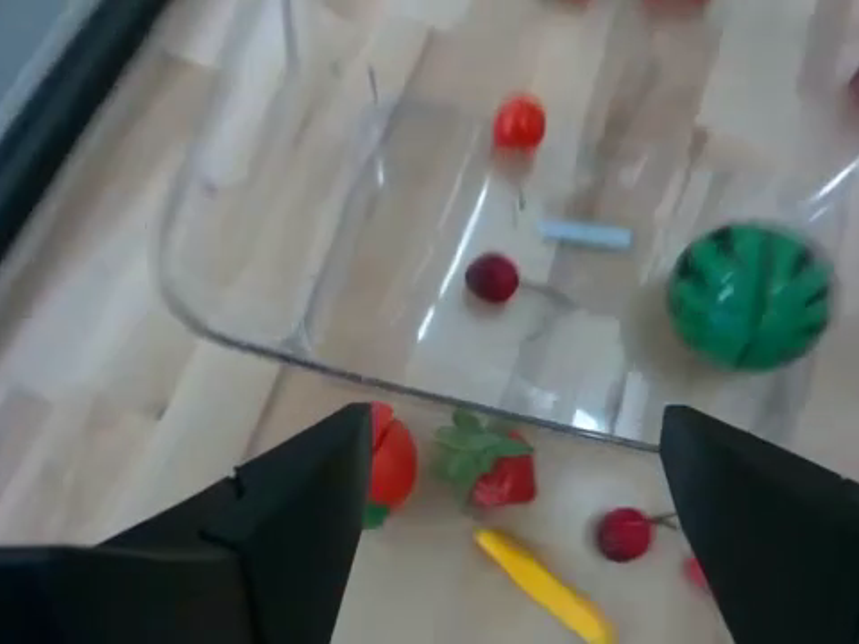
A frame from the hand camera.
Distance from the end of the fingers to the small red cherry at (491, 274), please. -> I'd put it at 5.7in.
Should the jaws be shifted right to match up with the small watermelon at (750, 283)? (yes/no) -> yes
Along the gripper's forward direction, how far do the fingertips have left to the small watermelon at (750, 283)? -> The small watermelon at (750, 283): 4.5in.
